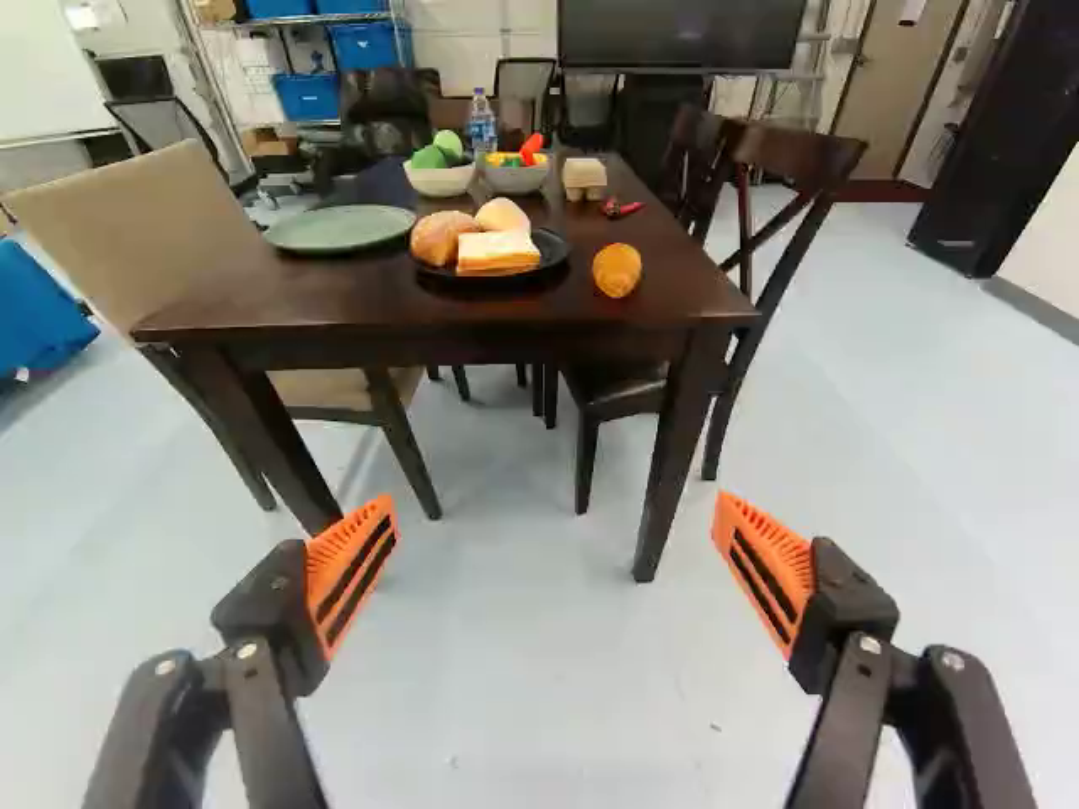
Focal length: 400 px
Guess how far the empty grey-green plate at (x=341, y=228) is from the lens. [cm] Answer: Approx. 74.4 centimeters.
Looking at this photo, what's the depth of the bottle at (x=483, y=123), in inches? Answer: Approx. 36.7 inches.
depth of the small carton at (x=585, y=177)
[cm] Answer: Approx. 89.8 centimeters.
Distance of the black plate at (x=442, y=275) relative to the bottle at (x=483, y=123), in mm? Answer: Approx. 608 millimeters.
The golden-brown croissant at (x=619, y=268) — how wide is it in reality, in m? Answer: Approx. 0.066 meters.
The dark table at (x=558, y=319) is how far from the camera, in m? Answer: Approx. 0.502 meters.
